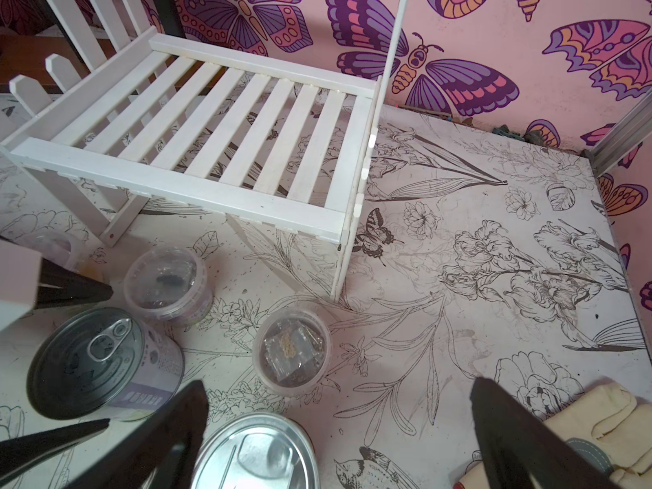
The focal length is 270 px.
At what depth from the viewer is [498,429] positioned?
78 mm

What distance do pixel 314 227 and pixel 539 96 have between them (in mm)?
536

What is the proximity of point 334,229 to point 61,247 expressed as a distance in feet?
0.908

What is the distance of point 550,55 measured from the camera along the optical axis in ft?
1.418

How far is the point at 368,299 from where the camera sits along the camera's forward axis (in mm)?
336

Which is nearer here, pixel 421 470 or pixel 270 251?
pixel 421 470

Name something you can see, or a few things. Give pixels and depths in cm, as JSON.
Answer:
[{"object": "containers", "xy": [165, 284], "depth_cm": 27.3}, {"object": "watermelon can", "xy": [257, 453], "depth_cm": 16.1}]

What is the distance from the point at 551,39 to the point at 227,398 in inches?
25.96

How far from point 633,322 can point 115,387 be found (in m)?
0.558

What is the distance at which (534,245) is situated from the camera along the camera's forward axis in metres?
0.385

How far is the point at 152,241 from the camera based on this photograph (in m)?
0.364

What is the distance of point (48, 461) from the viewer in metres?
0.254

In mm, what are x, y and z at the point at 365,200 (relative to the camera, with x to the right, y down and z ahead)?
(60, -62, 412)

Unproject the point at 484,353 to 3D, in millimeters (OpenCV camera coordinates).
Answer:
(184, 117, 310)

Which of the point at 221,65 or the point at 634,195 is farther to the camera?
the point at 634,195

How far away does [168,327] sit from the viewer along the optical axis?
0.309 metres

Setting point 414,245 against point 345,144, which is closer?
point 345,144

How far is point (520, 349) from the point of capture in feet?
1.027
